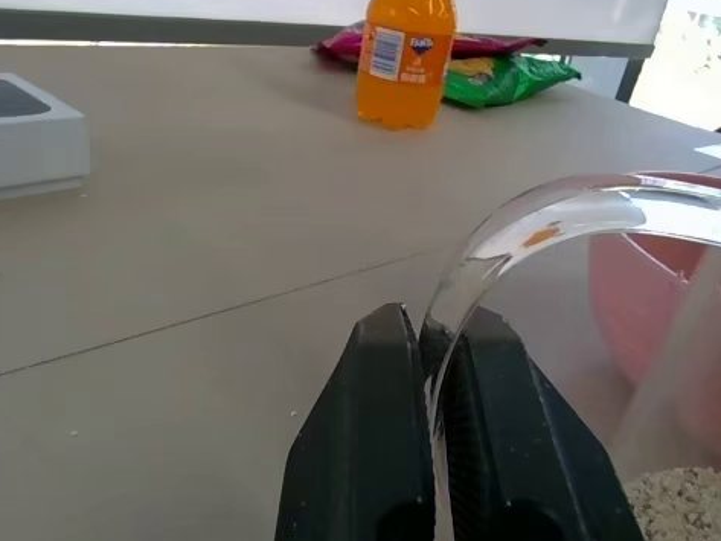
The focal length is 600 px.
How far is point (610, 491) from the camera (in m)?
0.061
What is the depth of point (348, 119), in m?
0.440
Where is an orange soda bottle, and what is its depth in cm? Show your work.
Position in the image: (410, 19)
Edges: (369, 6), (454, 23)
Size in pixels = sqrt((454 - 369)^2 + (23 - 6)^2) = 87 px
True size: about 5.9 cm
Distance = focal length * true size / size in pixels = 600 * 5.9 / 87 = 40.7 cm
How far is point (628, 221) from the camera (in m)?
0.076
